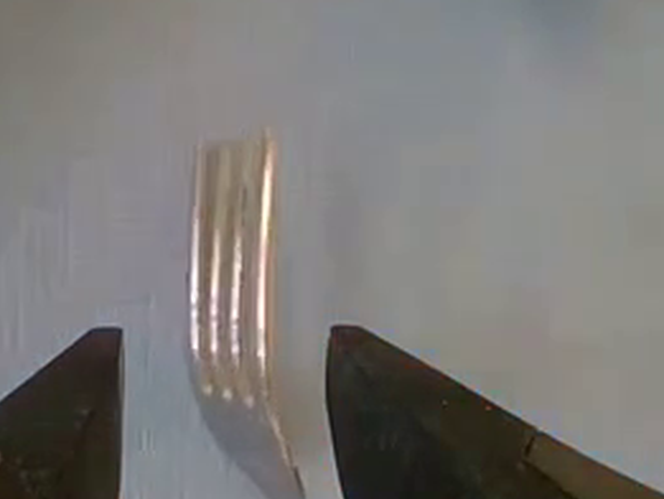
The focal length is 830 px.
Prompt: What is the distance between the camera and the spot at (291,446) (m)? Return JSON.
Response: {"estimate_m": 0.165}

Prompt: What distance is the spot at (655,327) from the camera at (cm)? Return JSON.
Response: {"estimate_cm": 22.2}

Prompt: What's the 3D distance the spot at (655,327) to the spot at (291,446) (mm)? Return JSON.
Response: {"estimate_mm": 105}

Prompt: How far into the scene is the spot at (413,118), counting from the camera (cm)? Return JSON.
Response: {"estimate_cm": 18.1}

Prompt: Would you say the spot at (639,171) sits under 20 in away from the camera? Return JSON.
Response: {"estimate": true}

